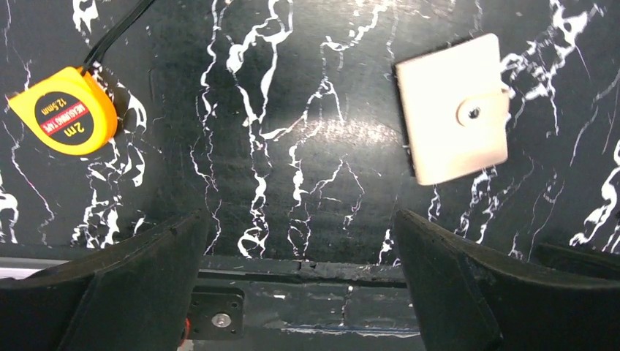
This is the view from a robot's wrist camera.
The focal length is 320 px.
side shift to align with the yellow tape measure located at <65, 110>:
left: 17.0 centimetres
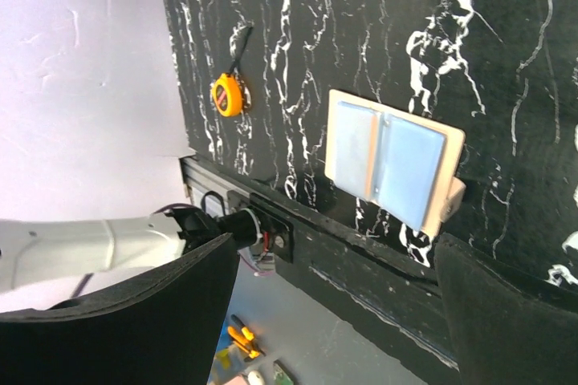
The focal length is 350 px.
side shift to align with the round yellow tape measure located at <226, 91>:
left: 16.1 centimetres
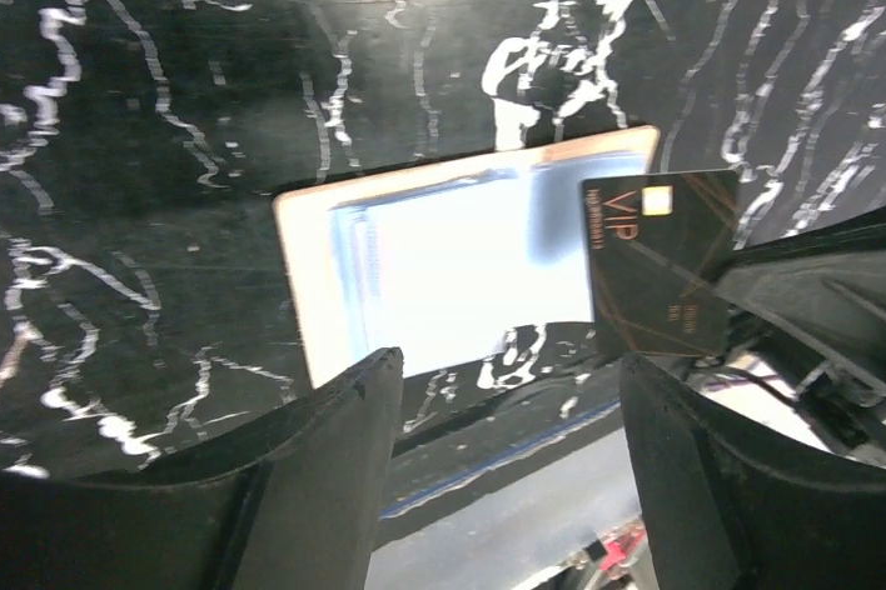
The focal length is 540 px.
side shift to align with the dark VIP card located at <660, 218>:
right: 5.4 centimetres
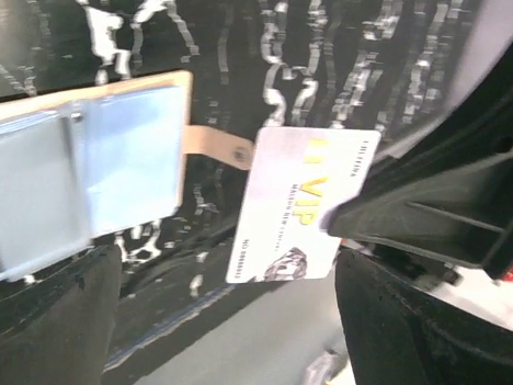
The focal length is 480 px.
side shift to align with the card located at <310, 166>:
right: 3.5 centimetres
